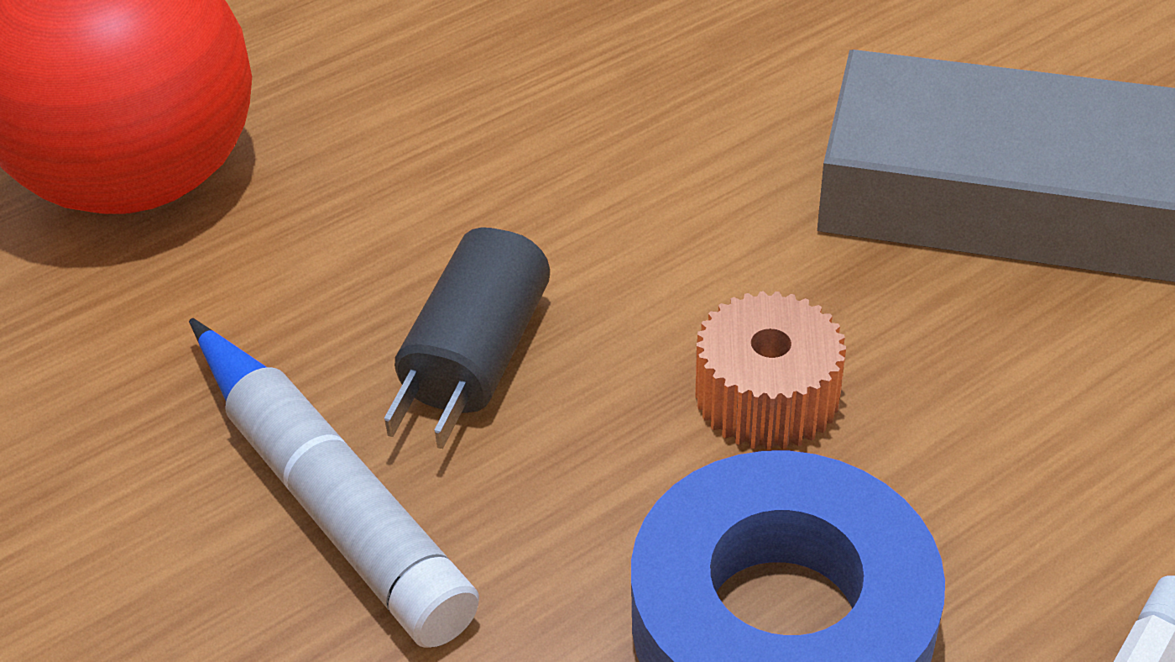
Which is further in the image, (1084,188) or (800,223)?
(800,223)

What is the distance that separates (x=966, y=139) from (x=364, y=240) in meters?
0.164

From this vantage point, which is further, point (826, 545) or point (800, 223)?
point (800, 223)

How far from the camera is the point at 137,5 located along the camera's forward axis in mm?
405

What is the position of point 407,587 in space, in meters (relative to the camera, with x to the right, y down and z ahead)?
(-0.038, 0.054, 0.337)

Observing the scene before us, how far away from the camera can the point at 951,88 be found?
434 millimetres

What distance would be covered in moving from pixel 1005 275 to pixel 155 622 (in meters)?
0.231

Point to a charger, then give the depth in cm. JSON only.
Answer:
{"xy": [469, 327], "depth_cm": 38.2}

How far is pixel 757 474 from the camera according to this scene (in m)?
0.351

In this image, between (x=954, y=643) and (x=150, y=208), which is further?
(x=150, y=208)

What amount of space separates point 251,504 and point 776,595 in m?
0.124

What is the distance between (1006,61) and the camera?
48.5 cm

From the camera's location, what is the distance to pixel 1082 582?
35.2 cm

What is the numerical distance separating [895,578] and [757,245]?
12.6 cm

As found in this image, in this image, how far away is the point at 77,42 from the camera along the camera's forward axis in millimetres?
398

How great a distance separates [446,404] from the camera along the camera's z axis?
0.389 meters

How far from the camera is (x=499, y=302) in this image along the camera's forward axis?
390mm

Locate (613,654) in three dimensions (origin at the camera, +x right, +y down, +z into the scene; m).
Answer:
(0.006, 0.069, 0.343)
